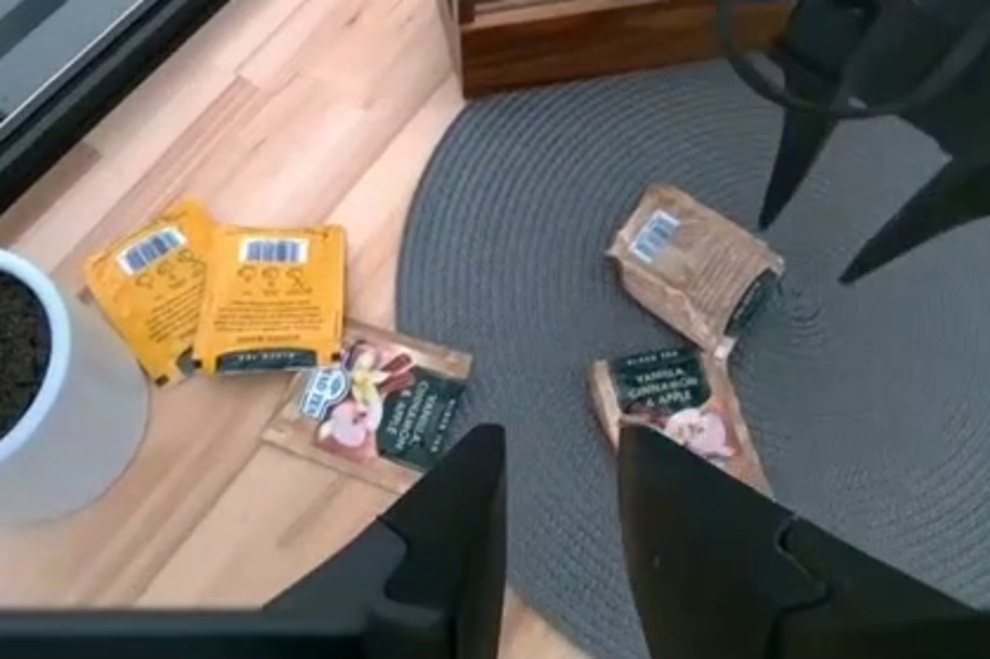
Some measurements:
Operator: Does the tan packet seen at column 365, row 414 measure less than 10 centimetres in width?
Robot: yes
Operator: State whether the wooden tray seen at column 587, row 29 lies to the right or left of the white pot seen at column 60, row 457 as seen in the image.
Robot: right
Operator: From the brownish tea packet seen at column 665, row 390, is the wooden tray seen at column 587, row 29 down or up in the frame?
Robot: up
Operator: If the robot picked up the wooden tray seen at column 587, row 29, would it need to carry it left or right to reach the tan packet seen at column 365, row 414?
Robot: left
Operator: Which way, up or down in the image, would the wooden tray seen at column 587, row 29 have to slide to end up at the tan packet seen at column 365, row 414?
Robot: down
